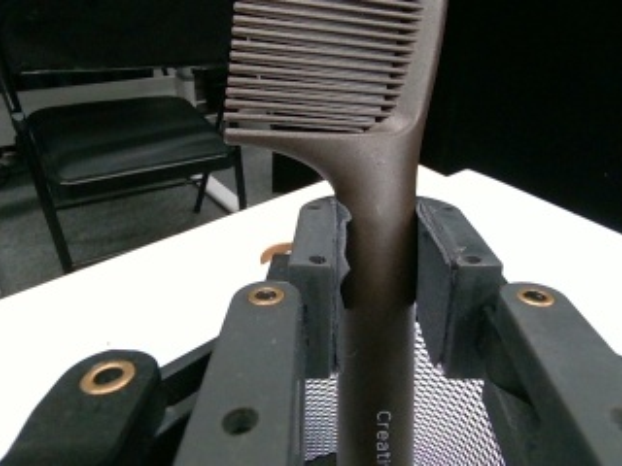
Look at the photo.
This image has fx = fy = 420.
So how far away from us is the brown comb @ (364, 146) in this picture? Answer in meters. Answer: 0.098 m.
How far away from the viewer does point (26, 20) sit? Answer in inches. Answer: 27.6 in.
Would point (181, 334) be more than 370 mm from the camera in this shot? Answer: No.
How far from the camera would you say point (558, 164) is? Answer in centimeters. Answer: 97.8 cm.
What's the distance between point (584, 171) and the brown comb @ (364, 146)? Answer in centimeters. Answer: 105.6 cm.
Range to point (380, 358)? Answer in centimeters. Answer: 10.2 cm.
